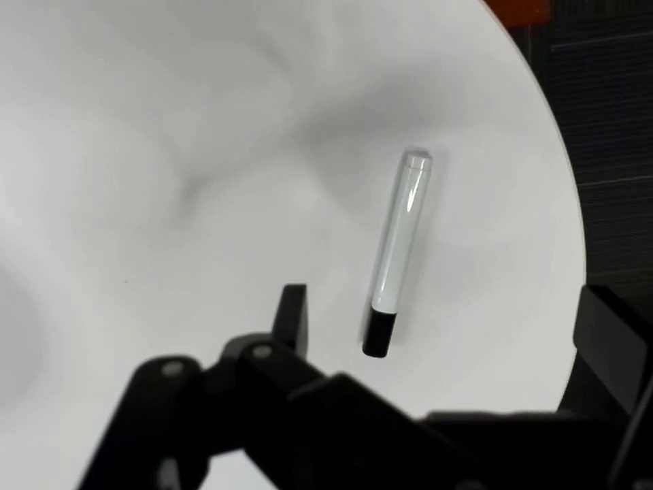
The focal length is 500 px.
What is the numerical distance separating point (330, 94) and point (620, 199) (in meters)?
1.019

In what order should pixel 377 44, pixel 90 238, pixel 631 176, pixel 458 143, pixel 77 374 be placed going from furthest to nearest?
pixel 631 176 → pixel 77 374 → pixel 90 238 → pixel 458 143 → pixel 377 44

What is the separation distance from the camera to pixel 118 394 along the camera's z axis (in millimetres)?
383

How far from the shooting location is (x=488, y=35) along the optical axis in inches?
11.67

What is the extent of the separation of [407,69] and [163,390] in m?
0.257

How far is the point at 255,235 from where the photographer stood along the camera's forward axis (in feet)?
1.112

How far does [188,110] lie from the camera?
0.312 meters

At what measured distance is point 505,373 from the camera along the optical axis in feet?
1.227

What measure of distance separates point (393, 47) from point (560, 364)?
261 millimetres

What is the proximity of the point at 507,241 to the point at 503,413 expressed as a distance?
0.488ft

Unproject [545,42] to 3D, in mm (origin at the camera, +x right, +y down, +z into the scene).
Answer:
(441, -408, 990)

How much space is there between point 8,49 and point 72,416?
26.3cm

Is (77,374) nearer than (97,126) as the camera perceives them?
No

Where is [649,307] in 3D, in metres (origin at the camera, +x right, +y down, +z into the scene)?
(0.779, 0.152, 1.172)

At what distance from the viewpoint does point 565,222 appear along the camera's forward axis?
339 millimetres

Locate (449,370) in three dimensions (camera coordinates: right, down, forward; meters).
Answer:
(0.093, 0.095, 0.373)

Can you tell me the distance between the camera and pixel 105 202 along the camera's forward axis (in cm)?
33.2

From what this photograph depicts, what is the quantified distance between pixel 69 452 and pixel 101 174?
0.756 feet

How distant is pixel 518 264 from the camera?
348mm

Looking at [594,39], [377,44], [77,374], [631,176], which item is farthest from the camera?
[631,176]

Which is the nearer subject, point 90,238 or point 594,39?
point 90,238

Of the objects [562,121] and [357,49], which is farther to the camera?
[562,121]

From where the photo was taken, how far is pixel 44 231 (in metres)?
0.340
